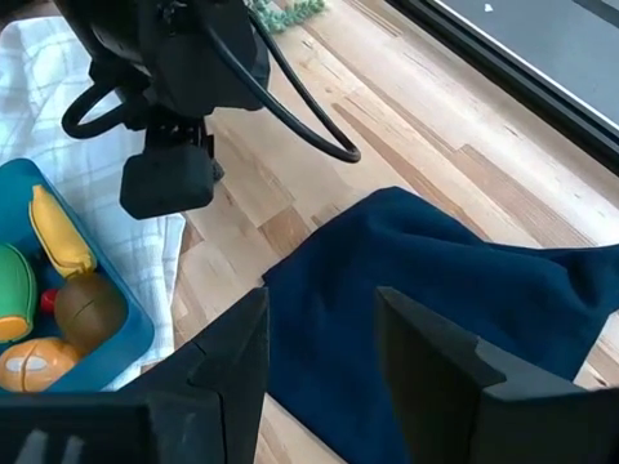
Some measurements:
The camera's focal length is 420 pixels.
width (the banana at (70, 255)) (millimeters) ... 30
